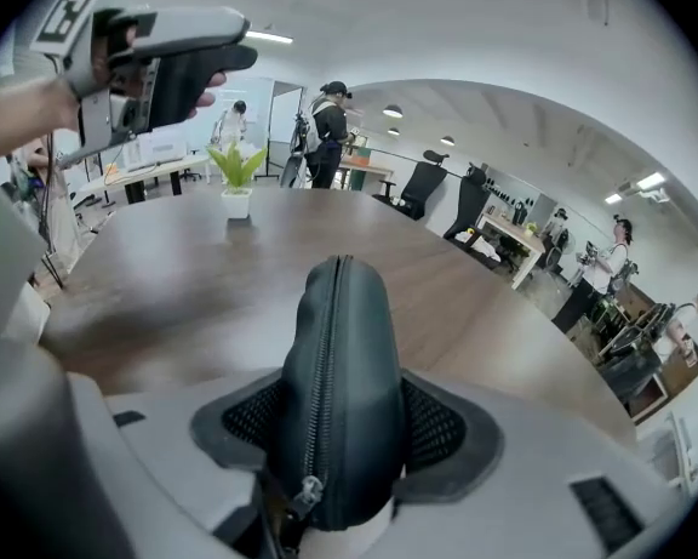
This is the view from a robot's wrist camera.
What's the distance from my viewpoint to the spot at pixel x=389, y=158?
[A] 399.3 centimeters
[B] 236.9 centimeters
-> [B]
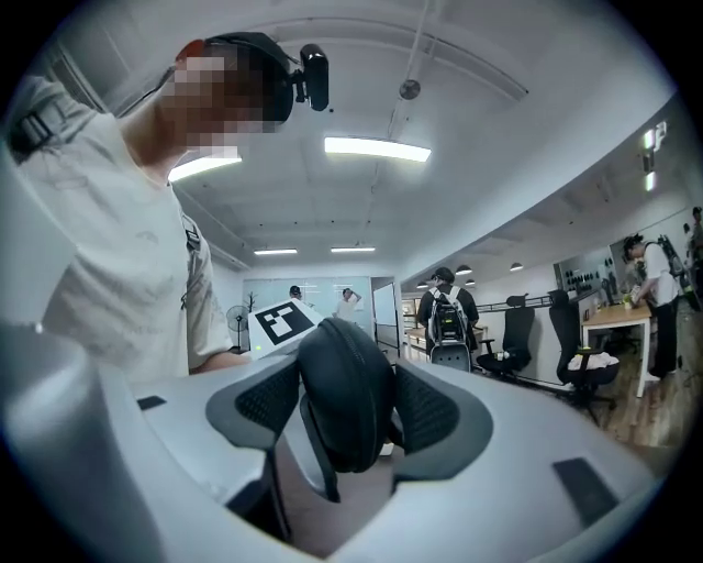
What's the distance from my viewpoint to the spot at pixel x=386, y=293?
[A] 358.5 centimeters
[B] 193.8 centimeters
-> [A]
